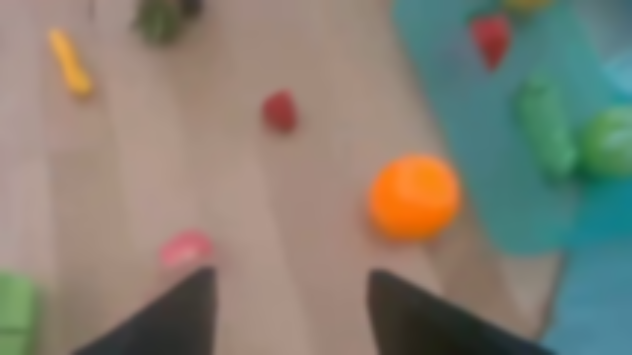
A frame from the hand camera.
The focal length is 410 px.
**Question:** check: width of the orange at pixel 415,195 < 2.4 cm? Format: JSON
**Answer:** {"estimate": false}

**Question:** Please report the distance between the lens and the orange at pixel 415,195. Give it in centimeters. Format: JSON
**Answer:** {"estimate_cm": 23.9}

